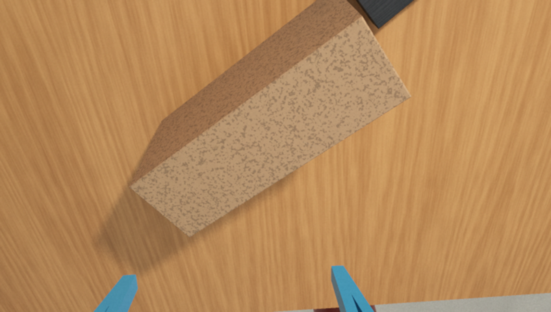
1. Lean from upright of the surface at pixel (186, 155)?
roughly 90°
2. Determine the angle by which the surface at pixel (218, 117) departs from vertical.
roughly 1°
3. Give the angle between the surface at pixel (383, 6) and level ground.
roughly 0°
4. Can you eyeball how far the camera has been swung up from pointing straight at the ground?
roughly 32°
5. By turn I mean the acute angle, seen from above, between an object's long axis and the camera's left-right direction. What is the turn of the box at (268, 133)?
roughly 37°
